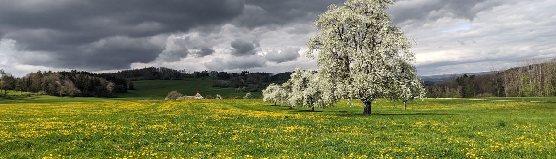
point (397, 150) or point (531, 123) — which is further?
point (531, 123)

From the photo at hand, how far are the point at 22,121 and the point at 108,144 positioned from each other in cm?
2292

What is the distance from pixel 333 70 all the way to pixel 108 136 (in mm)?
24826

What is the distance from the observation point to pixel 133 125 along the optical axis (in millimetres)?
24026

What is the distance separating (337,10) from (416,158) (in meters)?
26.8

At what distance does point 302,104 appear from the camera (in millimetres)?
51554

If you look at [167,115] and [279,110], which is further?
[279,110]

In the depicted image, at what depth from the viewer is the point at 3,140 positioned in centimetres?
1618

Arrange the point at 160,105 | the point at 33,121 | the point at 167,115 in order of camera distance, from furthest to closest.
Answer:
the point at 160,105 → the point at 167,115 → the point at 33,121

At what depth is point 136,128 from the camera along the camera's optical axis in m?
21.5

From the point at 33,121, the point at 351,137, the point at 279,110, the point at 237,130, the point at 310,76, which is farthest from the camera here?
the point at 279,110

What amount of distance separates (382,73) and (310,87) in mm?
17040

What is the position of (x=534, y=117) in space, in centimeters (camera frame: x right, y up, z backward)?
(2204, -330, -2514)

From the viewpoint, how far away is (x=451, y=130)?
61.0 ft

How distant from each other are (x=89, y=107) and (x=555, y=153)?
7628 centimetres

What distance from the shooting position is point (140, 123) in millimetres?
26205

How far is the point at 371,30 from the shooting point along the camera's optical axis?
114 feet

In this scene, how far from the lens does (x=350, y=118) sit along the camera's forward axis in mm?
29732

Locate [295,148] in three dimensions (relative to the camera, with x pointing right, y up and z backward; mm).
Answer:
(774, -3143, -13115)

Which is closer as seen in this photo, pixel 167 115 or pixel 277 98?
pixel 167 115

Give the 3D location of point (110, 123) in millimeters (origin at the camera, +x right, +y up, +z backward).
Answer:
(-15290, -3987, -26001)

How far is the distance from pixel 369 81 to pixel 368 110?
638 centimetres

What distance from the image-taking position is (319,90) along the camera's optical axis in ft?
121
